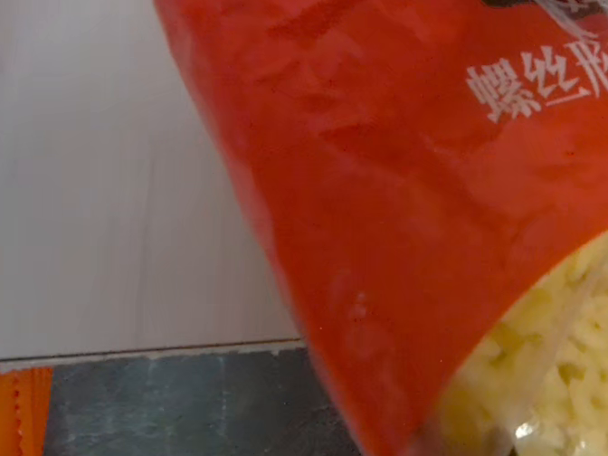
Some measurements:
the spot at (x=422, y=12) further than 30 cm from cam
A) No
B) Yes
A
the spot at (x=198, y=286) further than 8 cm from cam
A) Yes
B) No
A
the spot at (x=286, y=21) further than 20 cm from cam
A) Yes
B) No
B
the spot at (x=367, y=4) further than 6 cm from cam
A) Yes
B) No
A
the spot at (x=247, y=42) further than 7 cm from cam
A) Yes
B) No
A
